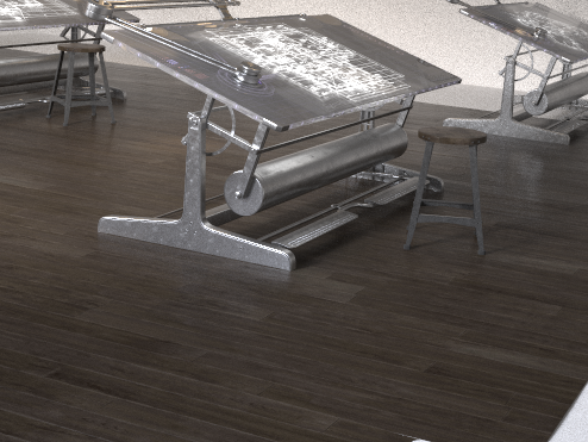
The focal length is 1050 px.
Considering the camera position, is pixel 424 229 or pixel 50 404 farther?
pixel 424 229

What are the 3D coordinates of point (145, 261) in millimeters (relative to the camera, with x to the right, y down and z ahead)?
(-602, 161, 4441)

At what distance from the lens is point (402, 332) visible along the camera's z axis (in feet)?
12.3

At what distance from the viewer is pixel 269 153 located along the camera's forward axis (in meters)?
6.68

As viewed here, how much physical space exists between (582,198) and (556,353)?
2.44 m

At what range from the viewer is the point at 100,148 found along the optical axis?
6.57 metres

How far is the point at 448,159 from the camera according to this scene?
6752 millimetres

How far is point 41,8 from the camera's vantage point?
7789mm

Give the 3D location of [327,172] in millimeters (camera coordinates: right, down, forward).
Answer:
(161, -231, 4984)

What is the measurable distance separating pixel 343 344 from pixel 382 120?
4.62 metres

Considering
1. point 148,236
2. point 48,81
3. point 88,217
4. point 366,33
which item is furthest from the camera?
point 48,81

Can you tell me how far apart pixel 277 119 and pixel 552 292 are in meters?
1.31

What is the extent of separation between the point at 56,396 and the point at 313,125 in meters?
4.75

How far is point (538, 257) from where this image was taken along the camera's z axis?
4.69 metres

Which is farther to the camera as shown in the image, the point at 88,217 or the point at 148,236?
the point at 88,217

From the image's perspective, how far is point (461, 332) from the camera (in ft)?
12.3

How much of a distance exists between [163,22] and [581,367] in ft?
30.7

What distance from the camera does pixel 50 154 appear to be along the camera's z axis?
6352 millimetres

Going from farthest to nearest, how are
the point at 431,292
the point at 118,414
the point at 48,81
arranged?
the point at 48,81, the point at 431,292, the point at 118,414

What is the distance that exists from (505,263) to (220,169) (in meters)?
2.12

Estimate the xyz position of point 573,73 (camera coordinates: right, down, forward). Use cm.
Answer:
(269, -142, 993)

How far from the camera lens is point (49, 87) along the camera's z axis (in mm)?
8716
